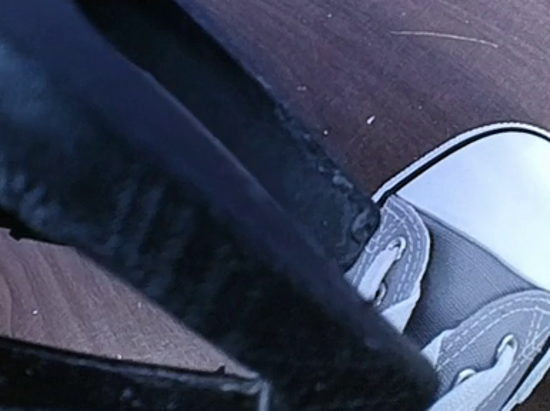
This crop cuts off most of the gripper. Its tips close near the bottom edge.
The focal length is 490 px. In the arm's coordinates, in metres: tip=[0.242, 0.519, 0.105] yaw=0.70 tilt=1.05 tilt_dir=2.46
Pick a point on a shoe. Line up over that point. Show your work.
Shoe: at (476, 264)
Spot straight below the gripper: (239, 393)
Gap right in the picture ≈ 0.060 m
Gap up in the picture ≈ 0.032 m
Picture right, in the arm's axes = (cos(yaw), sin(yaw)) = (cos(0.70), sin(0.70)) = (0.765, 0.644)
Picture up, in the arm's axes = (-sin(yaw), cos(yaw)) = (-0.644, 0.765)
Move = gap right × picture right + gap up × picture up = 0.060 × (0.765, 0.644) + 0.032 × (-0.644, 0.765) = (0.025, 0.063) m
Goal = tip + move = (0.242, 0.519) + (0.025, 0.063) = (0.267, 0.582) m
Distance to move = √(0.025² + 0.063²) = 0.068 m
Lined up before moving (within 0.02 m)? 0.068 ≥ 0.02, so no
